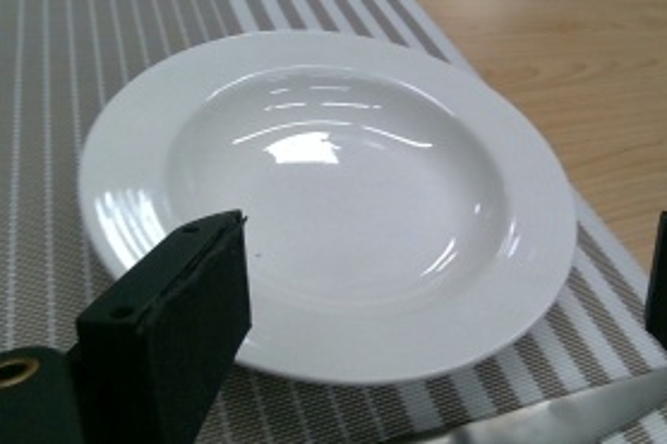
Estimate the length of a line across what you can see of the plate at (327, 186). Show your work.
Real size ≈ 20.0 cm
Edges: (79, 158), (571, 256)
Size in the image = √((571 - 79)² + (256 - 158)²) = 502 px
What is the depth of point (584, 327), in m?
0.238
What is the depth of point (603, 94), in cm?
39.2
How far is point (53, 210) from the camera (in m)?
0.223
